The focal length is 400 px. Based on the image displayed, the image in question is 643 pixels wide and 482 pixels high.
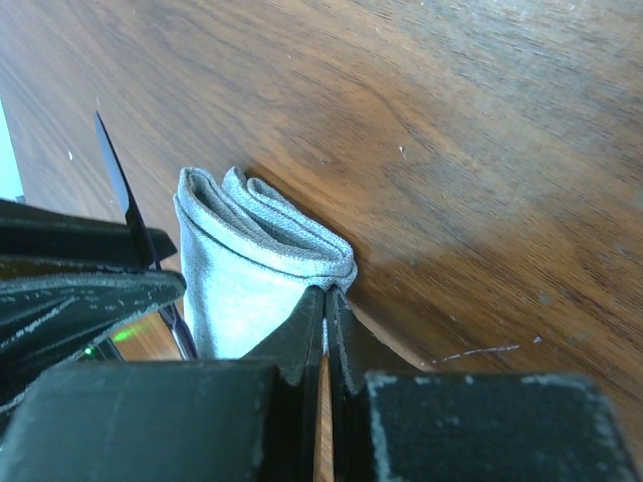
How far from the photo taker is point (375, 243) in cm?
13.7

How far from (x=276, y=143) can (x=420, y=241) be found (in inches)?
2.78

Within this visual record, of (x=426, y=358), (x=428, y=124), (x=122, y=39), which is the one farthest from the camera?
(x=122, y=39)

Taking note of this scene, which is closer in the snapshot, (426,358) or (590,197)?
(590,197)

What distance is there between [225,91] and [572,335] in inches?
6.08

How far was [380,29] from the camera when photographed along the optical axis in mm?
111

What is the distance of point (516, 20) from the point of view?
0.289 ft

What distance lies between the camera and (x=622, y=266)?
0.292 ft

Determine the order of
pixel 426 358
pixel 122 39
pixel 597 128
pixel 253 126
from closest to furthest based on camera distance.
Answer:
pixel 597 128, pixel 426 358, pixel 253 126, pixel 122 39

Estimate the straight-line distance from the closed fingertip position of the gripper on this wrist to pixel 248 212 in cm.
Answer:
4.5

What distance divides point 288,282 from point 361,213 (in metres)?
0.04

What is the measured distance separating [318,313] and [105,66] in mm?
226

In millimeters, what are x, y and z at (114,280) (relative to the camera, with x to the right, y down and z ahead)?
(-75, 12, 137)

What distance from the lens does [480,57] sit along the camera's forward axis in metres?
0.10

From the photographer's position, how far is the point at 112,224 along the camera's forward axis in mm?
152

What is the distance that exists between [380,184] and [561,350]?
70 mm

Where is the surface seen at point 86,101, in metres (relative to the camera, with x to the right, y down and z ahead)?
(-0.174, -0.105, 0.281)

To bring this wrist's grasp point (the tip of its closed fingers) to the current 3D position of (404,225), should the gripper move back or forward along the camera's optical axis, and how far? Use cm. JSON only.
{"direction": "back", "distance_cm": 2.3}

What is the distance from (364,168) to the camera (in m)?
0.13

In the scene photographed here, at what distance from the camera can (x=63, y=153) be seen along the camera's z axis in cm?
35.6

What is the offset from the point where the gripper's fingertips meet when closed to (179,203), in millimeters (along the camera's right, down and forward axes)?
(-63, -37, 18)

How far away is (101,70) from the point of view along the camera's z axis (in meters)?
0.25

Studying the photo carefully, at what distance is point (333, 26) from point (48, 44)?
29.0 centimetres

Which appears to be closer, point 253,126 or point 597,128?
point 597,128

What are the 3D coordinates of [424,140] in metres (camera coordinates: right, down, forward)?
(0.027, -0.031, 0.113)

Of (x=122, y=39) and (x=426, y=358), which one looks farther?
(x=122, y=39)

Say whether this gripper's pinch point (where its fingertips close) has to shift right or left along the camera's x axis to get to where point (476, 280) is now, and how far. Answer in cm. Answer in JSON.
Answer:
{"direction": "right", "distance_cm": 4.4}
